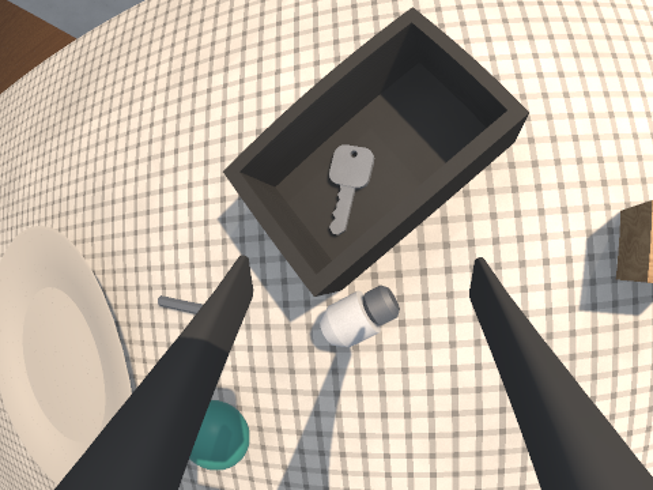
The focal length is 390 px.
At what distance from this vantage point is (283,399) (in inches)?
8.51

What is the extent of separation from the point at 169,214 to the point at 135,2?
68.8cm

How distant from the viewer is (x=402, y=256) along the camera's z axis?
0.199 metres

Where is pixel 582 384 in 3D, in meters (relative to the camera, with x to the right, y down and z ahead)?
(0.133, 0.074, 0.165)

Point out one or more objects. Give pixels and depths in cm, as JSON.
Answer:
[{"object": "plug", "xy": [358, 316], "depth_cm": 18.1}, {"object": "key", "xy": [348, 180], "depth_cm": 20.3}, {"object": "plate", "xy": [55, 349], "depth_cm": 28.2}, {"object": "tray", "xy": [407, 136], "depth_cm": 19.8}, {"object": "ball", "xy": [221, 437], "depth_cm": 18.9}]

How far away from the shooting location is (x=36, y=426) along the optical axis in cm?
28.7

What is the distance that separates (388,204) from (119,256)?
0.647 ft

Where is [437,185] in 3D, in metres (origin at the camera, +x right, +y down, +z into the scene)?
(0.045, -0.024, 0.153)

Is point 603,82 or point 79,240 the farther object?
point 79,240

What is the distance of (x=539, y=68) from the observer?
0.179 m

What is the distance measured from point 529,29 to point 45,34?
8.386 ft

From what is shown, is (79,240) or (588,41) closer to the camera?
(588,41)

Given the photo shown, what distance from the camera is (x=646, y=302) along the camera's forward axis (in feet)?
0.512

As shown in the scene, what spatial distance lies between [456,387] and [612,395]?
9.0 cm

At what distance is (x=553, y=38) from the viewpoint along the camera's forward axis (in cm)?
17.7

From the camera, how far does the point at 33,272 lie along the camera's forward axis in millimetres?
288

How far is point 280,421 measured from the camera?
216mm
